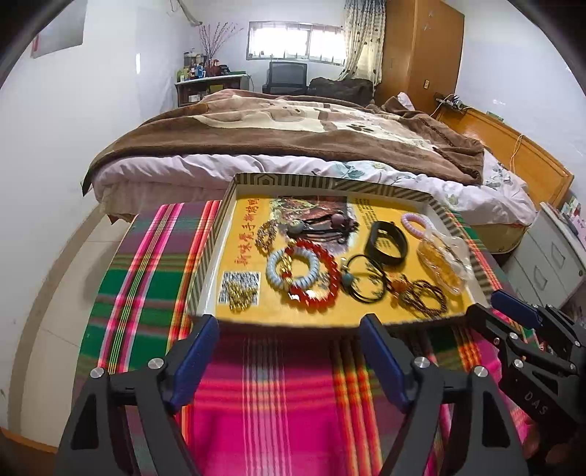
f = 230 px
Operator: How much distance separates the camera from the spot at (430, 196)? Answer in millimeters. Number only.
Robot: 323
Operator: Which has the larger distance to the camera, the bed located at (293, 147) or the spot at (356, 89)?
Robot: spot at (356, 89)
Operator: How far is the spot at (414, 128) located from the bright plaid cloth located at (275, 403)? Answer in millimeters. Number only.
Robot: 1720
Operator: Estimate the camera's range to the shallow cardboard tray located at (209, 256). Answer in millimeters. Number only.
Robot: 212
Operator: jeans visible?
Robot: nope
